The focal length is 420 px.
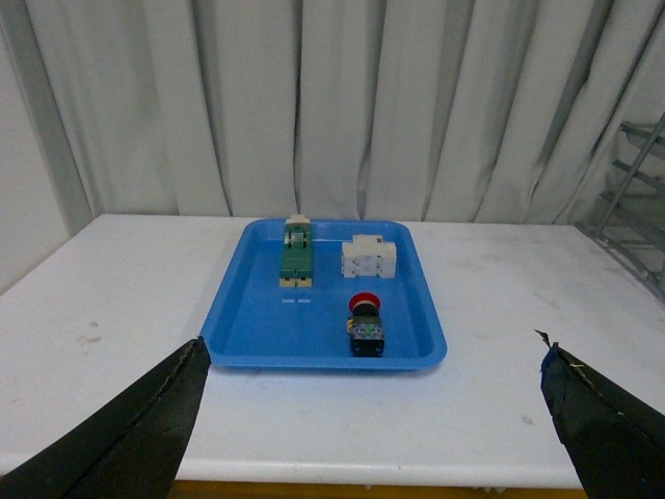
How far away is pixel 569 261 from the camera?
2.186 feet

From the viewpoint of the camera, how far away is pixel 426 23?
0.568m

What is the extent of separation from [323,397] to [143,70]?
544 millimetres

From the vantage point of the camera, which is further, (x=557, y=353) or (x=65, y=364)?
(x=65, y=364)

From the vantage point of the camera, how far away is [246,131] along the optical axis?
0.660 metres

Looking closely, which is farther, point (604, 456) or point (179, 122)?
point (179, 122)

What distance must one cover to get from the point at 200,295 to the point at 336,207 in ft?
0.970

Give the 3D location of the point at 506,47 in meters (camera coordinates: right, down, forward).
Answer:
(0.253, -0.302, 0.597)

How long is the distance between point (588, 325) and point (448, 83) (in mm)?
396

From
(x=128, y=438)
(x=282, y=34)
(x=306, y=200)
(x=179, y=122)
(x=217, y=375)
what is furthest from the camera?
(x=306, y=200)

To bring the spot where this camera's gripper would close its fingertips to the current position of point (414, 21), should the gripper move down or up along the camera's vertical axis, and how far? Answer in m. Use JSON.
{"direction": "up", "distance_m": 0.343}

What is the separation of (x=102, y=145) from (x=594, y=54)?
0.777 m

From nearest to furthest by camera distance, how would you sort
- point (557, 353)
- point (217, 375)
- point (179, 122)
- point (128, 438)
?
point (128, 438) < point (557, 353) < point (217, 375) < point (179, 122)

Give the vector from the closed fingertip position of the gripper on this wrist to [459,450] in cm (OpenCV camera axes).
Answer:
(10.6, 15.4, 26.9)

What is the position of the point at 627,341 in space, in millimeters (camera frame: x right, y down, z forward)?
(364, 106, 507)

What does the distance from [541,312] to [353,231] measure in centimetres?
30.4

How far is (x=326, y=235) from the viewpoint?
27.26 inches

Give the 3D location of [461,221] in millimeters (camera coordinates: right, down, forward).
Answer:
(241, -62, 769)

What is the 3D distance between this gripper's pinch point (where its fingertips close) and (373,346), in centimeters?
35.7

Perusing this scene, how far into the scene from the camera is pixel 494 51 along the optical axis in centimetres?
59.6

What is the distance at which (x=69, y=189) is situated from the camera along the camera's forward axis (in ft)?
2.273

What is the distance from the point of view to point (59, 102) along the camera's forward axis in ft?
2.121

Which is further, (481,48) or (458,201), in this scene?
(458,201)

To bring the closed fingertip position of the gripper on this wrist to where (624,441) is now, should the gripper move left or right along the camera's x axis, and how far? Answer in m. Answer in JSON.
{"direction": "right", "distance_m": 0.044}

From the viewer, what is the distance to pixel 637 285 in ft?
2.007

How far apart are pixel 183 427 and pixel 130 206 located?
2.489 ft

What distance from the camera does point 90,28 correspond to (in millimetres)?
588
